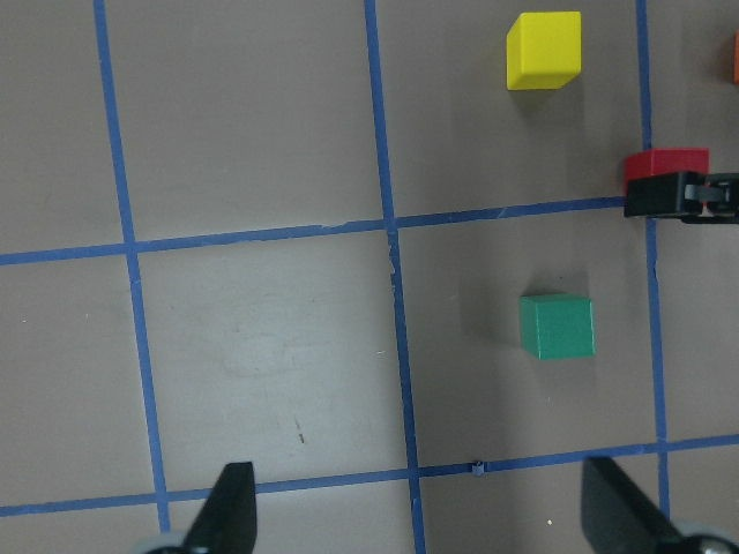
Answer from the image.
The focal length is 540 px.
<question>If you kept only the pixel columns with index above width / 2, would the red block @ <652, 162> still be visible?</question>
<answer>yes</answer>
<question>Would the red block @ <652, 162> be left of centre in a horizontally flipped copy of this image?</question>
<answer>yes</answer>
